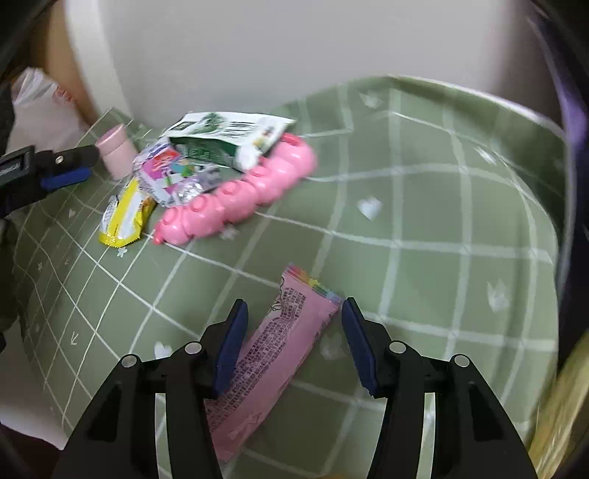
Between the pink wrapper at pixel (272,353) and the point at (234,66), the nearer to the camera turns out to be the pink wrapper at pixel (272,353).
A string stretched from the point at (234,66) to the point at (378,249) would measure 24.9 cm.
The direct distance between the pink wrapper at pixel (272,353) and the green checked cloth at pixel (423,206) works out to 12.4 cm.
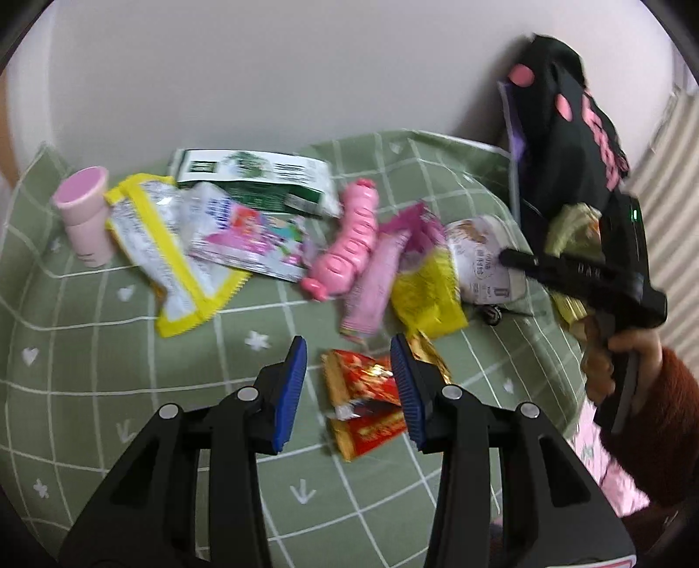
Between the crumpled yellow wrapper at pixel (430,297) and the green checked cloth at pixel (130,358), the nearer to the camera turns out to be the green checked cloth.
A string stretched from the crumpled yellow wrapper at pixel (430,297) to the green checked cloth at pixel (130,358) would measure 21.9 cm.
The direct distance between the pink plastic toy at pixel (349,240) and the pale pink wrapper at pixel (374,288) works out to 4.3 cm.
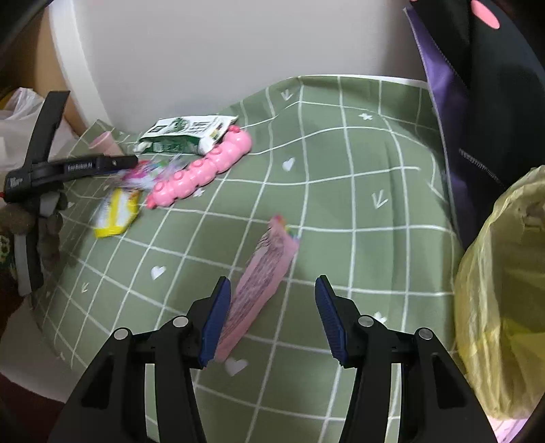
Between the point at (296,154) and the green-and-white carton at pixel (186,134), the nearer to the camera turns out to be the point at (296,154).
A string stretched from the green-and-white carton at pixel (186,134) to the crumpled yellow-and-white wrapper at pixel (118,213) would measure 13.7 cm.
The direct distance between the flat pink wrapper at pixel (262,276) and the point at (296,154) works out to 13.3 cm.
